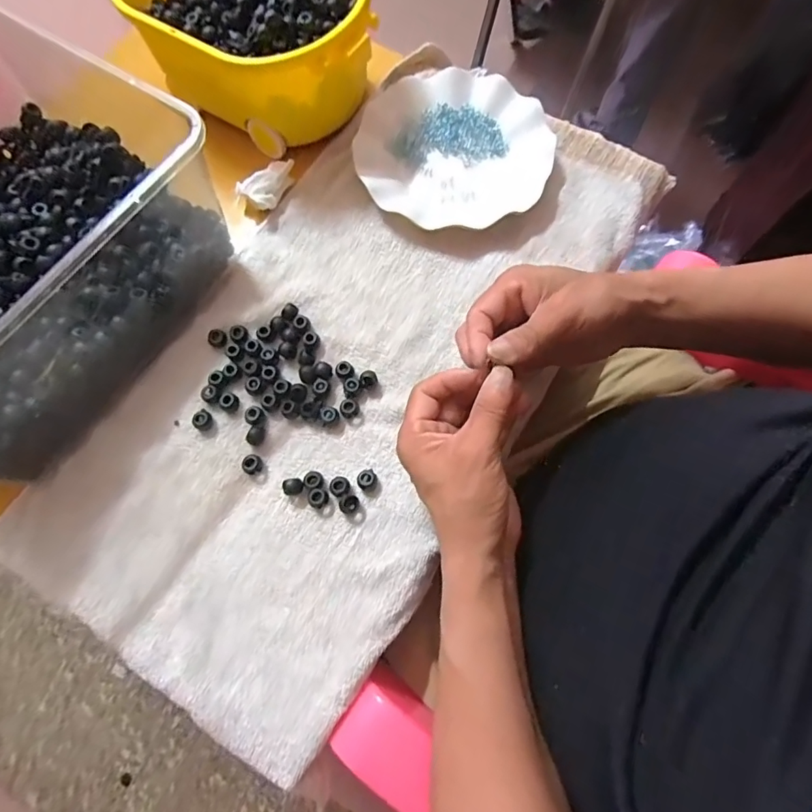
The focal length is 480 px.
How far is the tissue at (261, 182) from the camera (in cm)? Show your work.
Edges: (238, 195), (294, 161)
Real size ≈ 6.2 cm
Size in pixels = √((294 − 238)² + (195 − 161)²) = 66 px
Distance from the camera = focal length × real size ÷ size in pixels = 480 × 6.2 ÷ 66 = 45.1 cm
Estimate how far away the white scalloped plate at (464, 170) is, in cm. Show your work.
Edges: (351, 148), (556, 148)
Real size ≈ 19.8 cm
Size in pixels = 556 − 351 = 205 px
Distance from the camera = focal length × real size ÷ size in pixels = 480 × 19.8 ÷ 205 = 46.4 cm
